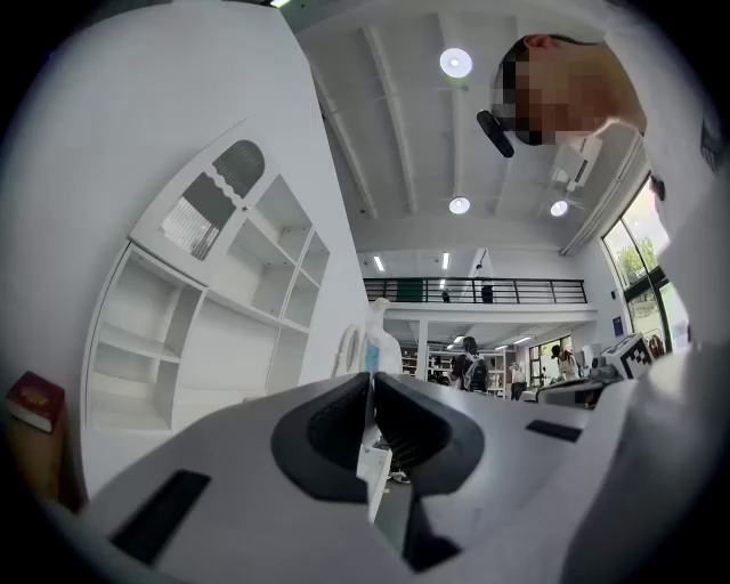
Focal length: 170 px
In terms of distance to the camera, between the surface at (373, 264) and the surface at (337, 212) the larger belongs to the surface at (373, 264).
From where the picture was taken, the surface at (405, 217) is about 604cm away.
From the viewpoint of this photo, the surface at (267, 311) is 84cm away.
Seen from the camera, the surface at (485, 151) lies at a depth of 342cm.
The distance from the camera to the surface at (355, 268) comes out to 249cm.
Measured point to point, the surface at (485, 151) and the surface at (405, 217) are 341cm apart.
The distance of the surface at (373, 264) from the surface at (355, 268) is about 424cm.
